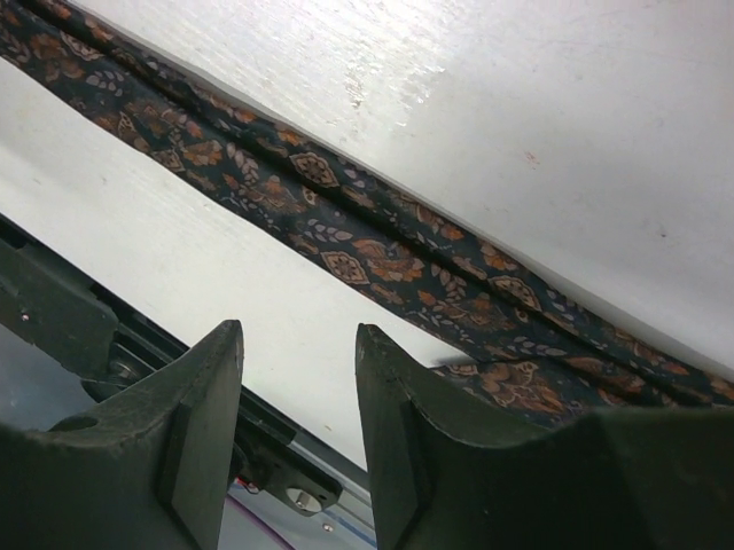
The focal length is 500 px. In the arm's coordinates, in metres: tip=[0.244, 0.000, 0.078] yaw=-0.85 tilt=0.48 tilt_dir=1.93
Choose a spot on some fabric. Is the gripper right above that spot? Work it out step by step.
Fabric: at (559, 366)
Spot straight below the gripper: (373, 221)
Gap right in the picture ≈ 0.081 m
Gap up in the picture ≈ -0.044 m
Picture right, in the arm's axes = (cos(yaw), sin(yaw)) = (cos(-0.85), sin(-0.85)) = (0.660, -0.751)
Picture up, in the arm's axes = (-sin(yaw), cos(yaw)) = (0.751, 0.660)
Move = gap right × picture right + gap up × picture up = 0.081 × (0.660, -0.751) + (-0.044) × (0.751, 0.660) = (0.020, -0.090) m
Target = tip + move = (0.244, 0.000) + (0.020, -0.090) = (0.264, -0.090) m
Length of the move = √(0.020² + (-0.090)²) = 0.092 m
Lined up (within 0.02 m)? 0.092 ≥ 0.02, so no
